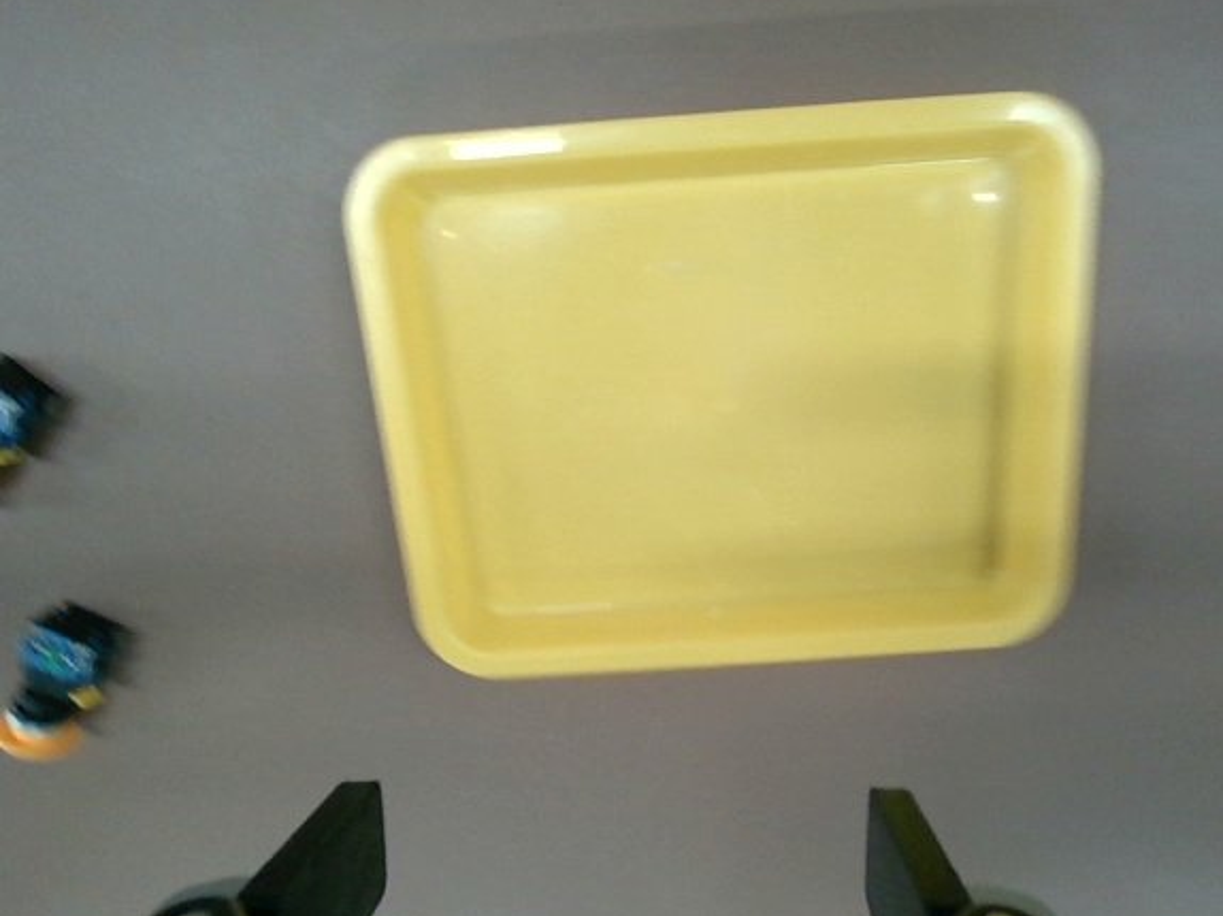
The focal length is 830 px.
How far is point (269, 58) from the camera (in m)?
0.377
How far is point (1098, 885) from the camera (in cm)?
50.7
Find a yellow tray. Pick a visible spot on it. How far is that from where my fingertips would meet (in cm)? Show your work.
Where the fingertips would meet: at (632, 804), depth ≈ 16.4 cm
Yellow tray: at (727, 378), depth ≈ 41.9 cm
Forward = object depth - fingertip depth = 41.9 - 16.4 = 25.5 cm
Right of the fingertips ≈ 3.1 cm
Down from the fingertips ≈ -12.4 cm
Straight-line distance = √(forward² + right² + down²) = √(25.5² + 3.1² + (-12.4)²) = 28.5 cm
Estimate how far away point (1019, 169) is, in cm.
38.1
